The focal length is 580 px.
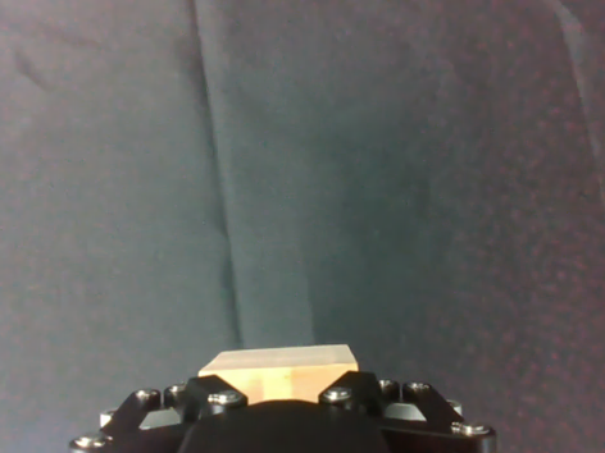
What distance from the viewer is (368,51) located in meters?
0.335

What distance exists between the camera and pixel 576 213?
1.072 feet

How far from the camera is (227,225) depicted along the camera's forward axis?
0.330m

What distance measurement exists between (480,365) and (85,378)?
220 millimetres

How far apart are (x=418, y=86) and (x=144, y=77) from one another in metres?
0.159

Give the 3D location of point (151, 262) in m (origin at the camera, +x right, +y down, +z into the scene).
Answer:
(-0.086, 0.021, 0.330)

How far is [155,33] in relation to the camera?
1.109ft

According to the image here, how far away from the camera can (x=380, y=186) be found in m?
0.330

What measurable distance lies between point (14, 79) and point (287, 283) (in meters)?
0.199

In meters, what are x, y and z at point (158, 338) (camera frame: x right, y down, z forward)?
(-0.082, 0.063, 0.327)

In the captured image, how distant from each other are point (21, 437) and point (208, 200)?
169mm

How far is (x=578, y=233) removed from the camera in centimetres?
32.6

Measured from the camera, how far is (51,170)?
33.4 cm

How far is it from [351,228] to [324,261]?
0.024 meters

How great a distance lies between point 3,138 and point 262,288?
6.86 inches

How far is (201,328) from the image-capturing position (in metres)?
0.327

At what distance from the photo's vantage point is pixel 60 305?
329 mm

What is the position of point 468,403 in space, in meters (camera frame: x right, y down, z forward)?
(0.091, 0.097, 0.322)
